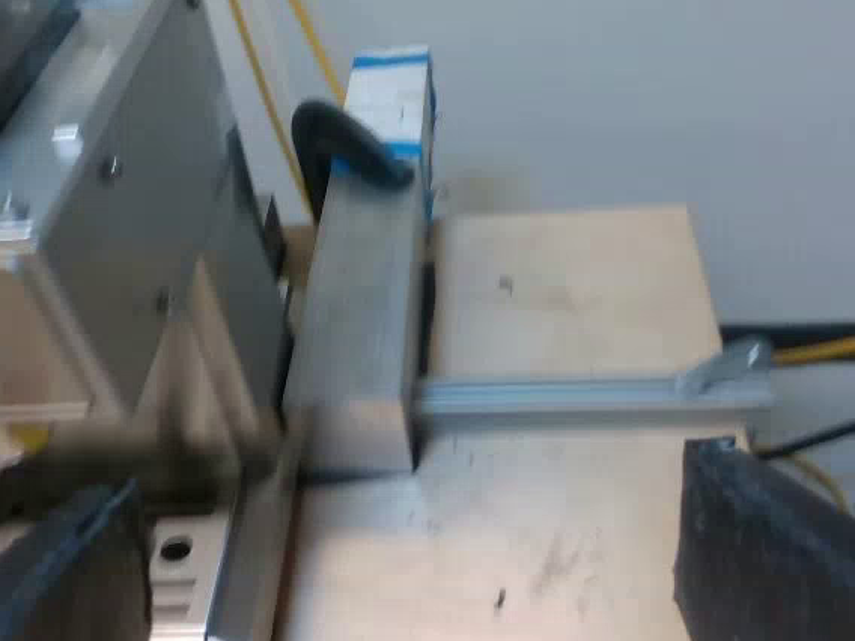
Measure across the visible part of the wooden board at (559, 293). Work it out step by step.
Real size ~ 21.5 cm
Endpoints: (436, 294), (709, 292)
Apparent size = sqrt((709 - 436)**2 + (294 - 292)**2) = 273 px
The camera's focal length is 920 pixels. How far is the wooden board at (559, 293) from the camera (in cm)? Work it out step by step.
Depth = focal length * real size / apparent size = 920 * 21.5 / 273 = 72.5 cm
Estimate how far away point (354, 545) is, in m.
0.592
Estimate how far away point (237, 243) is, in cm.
53.7
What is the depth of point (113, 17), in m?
0.435
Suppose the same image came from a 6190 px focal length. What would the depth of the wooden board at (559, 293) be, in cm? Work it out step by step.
Depth = focal length * real size / apparent size = 6190 * 21.5 / 273 = 487.5 cm
